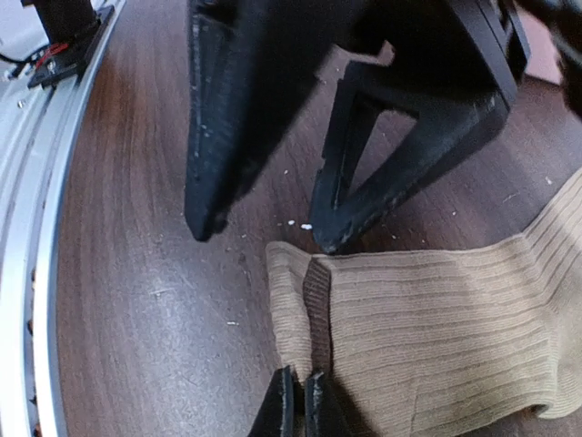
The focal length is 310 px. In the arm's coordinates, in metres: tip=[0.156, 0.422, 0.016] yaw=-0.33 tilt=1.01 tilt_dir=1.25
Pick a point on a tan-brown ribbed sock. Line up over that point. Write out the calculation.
Tan-brown ribbed sock: pixel (451, 341)
Going straight down, the gripper lands at: (300, 383)
Gap right in the picture ≈ 0.060 m
Gap up in the picture ≈ 0.011 m
Picture right, in the arm's axes = (cos(yaw), sin(yaw)) = (cos(-0.33), sin(-0.33)) = (0.946, -0.324)
Picture up, in the arm's axes = (-sin(yaw), cos(yaw)) = (0.324, 0.946)
Move = gap right · picture right + gap up · picture up = 0.060 · (0.946, -0.324) + 0.011 · (0.324, 0.946) = (0.060, -0.009) m
Target = tip + move = (0.156, 0.422) + (0.060, -0.009) = (0.216, 0.413) m
Length of the move = √(0.060² + (-0.009)²) = 0.061 m
Already lined up (within 0.02 m)? 0.061 ≥ 0.02, so no
